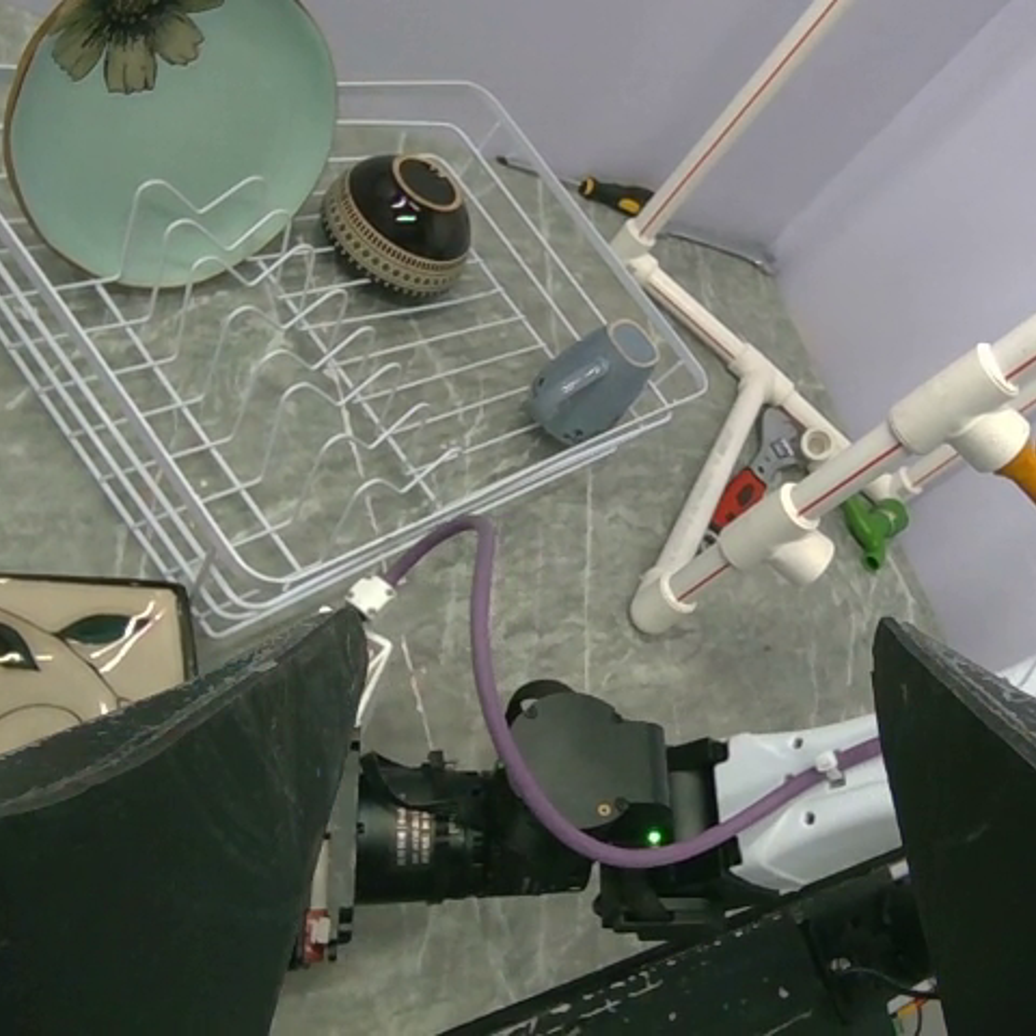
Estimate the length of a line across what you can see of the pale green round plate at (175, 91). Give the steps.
Physical size ≈ 19.1 cm
Opposite edges: (5, 143), (331, 143)
Size in the image = 331 - 5 = 326 px
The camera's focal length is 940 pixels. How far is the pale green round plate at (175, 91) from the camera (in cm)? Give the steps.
Distance from the camera = focal length * physical size / size in the image = 940 * 19.1 / 326 = 55.1 cm
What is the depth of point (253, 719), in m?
0.108
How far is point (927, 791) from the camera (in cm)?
11.8
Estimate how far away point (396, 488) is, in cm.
62.3
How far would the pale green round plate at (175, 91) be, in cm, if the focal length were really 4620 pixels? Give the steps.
Distance from the camera = focal length * physical size / size in the image = 4620 * 19.1 / 326 = 270.7 cm
